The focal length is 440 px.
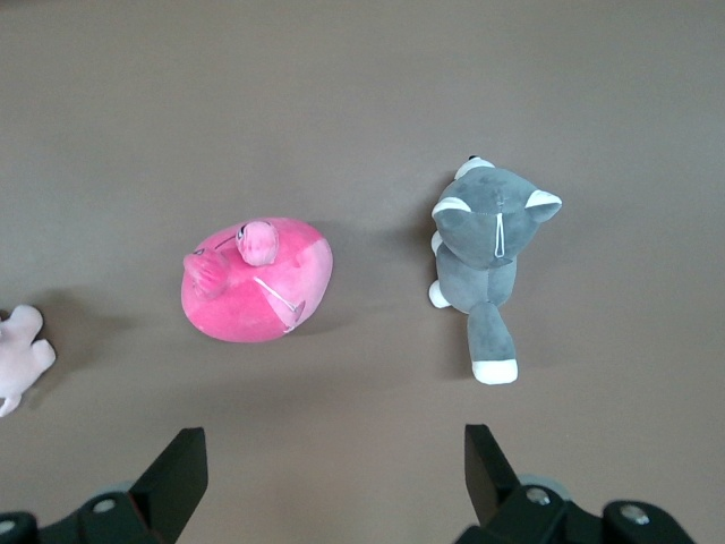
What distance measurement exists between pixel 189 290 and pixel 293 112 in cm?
28.9

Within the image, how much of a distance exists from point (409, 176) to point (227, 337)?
32.3 cm

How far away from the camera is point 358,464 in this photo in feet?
2.075

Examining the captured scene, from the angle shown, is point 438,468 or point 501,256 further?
point 438,468

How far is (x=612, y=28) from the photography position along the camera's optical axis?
1.979 feet

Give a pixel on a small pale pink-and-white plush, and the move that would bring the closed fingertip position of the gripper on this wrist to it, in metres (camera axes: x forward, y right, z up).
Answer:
[17,358], offset (0.402, -0.442, -0.051)

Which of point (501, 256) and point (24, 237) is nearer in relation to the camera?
point (501, 256)

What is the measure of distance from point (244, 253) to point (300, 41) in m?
0.343

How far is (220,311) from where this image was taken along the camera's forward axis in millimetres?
488

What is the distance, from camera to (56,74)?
0.599 metres

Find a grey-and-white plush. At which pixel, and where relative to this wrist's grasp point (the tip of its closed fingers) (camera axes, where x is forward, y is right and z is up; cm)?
[488,249], offset (31.8, 14.6, 8.6)

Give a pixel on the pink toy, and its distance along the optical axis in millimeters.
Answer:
(258, 281), 468 millimeters

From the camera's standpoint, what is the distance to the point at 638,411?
63.2 centimetres

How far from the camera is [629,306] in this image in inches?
24.57

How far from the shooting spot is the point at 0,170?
604 millimetres

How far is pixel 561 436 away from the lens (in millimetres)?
633

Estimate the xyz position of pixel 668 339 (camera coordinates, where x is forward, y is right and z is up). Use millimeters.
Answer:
(627, 438, -95)

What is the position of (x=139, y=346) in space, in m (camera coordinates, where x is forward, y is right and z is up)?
(0.619, -0.320, -0.103)

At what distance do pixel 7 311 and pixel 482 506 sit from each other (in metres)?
0.727
